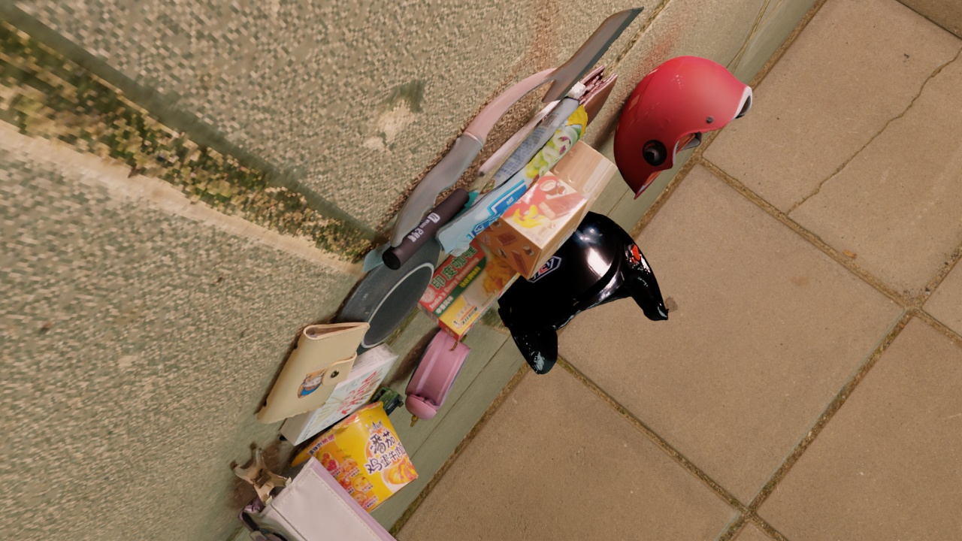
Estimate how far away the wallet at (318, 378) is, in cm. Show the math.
Opposite edges: (257, 419), (368, 324)
Actual size across the view: about 14.0 cm
Apparent size = sqrt((368 - 257)^2 + (419 - 324)^2) = 146 px
Focal length: about 690 px
Distance = focal length * actual size / apparent size = 690 * 14.0 / 146 = 66.2 cm
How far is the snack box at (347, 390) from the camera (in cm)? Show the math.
Opposite edges: (289, 443), (393, 352)
Actual size across the view: about 16.0 cm
Apparent size = sqrt((393 - 289)^2 + (443 - 352)^2) = 138 px
Distance = focal length * actual size / apparent size = 690 * 16.0 / 138 = 80.0 cm
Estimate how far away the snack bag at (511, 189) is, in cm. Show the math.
Opposite edges: (442, 248), (584, 107)
Actual size across the view: about 19.8 cm
Apparent size = sqrt((584 - 442)^2 + (248 - 107)^2) = 200 px
Distance = focal length * actual size / apparent size = 690 * 19.8 / 200 = 68.3 cm
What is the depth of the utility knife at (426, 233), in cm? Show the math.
Opposite edges: (365, 271), (475, 192)
Actual size across the view: about 13.3 cm
Apparent size = sqrt((475 - 365)^2 + (271 - 192)^2) = 135 px
Distance = focal length * actual size / apparent size = 690 * 13.3 / 135 = 68.0 cm
